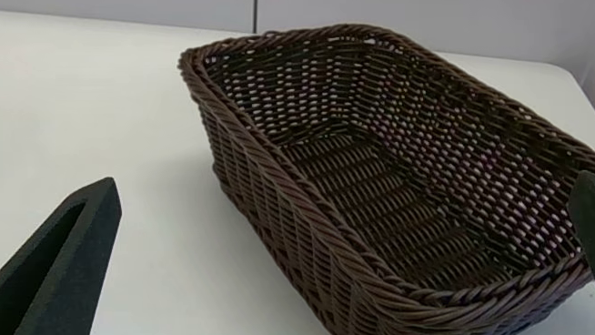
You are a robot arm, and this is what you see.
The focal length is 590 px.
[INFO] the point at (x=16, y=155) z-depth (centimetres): 47.2
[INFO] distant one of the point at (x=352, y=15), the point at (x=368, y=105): point at (x=352, y=15)
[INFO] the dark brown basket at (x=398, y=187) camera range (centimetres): 45.4
